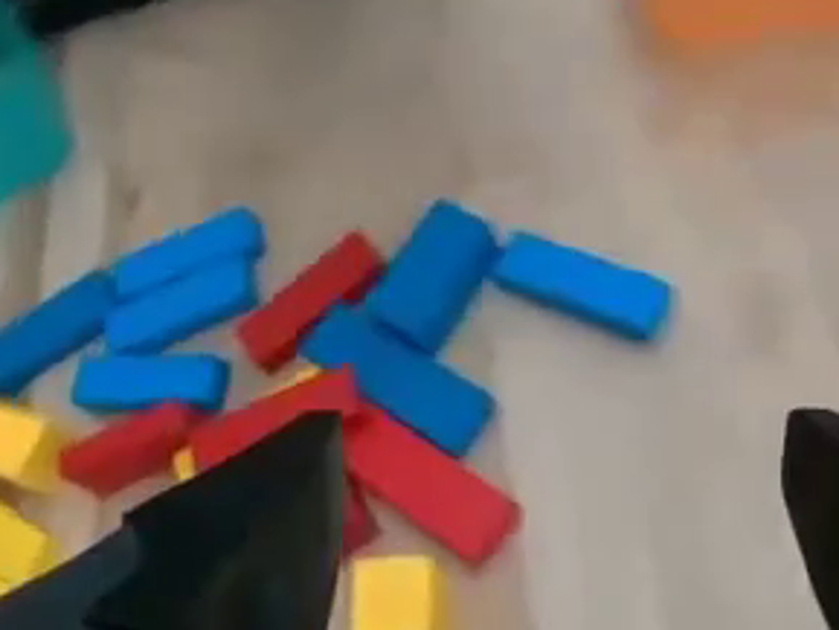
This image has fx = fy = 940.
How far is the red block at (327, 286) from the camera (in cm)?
42.7
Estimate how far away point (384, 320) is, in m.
0.411
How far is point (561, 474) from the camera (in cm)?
37.8
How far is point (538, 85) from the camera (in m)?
0.476
